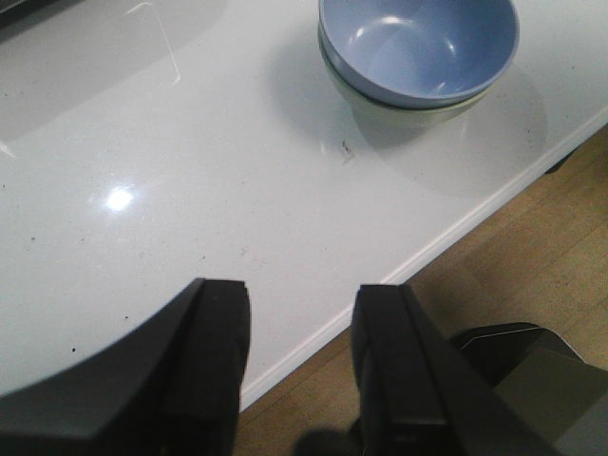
Operator: What depth does the camera see the point at 349,281 at?
Robot: Depth: 314 mm.
Operator: What's the depth to the point at 521,227?
Robot: Around 1064 mm.
Operator: Tell me the distance between the camera and the point at 535,245.
Robot: The camera is 1049 mm from the point at 535,245.
Operator: Which one's further back, the point at 59,428 or the point at 240,177?
Robot: The point at 240,177 is the farther one.
Operator: How far off is the point at 49,209 from the point at 240,177?
Robot: My estimate is 139 mm.
Operator: depth of the point at 47,327
Robot: Around 309 mm.
Operator: How far is it from the point at 521,227 over to the point at 535,245?
Robot: Best guess: 49 mm.
Operator: Measure the straight-line distance from the point at 59,428 to the point at 47,327.
Robot: I'd say 287 mm.
